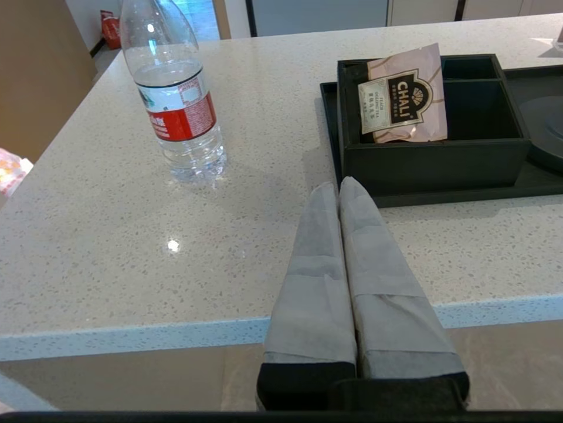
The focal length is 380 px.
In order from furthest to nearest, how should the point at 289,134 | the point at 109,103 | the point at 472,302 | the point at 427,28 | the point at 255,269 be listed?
the point at 427,28, the point at 109,103, the point at 289,134, the point at 255,269, the point at 472,302

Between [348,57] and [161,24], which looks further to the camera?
[348,57]

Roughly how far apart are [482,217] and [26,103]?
2.21m

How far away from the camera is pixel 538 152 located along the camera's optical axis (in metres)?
0.38

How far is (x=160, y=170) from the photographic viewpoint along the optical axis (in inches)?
17.57

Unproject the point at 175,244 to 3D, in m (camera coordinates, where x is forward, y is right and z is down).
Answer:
(0.362, -0.098, 0.031)

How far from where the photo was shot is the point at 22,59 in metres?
1.97

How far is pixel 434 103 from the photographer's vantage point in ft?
1.09

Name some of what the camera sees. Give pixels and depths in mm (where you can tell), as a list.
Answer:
- kettle tray (512, 194): 352 mm
- water bottle (175, 100)

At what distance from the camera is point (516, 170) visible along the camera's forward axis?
33.9 cm

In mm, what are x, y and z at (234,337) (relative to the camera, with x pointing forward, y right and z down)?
(312, -38, 103)

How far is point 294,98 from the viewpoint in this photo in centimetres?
53.9

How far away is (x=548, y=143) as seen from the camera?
15.10 inches

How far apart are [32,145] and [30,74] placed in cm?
38.5

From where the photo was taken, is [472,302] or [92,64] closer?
[472,302]

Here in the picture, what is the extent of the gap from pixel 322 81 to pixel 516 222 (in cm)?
34.4

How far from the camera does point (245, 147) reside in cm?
46.2

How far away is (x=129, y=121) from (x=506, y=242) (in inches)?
18.89
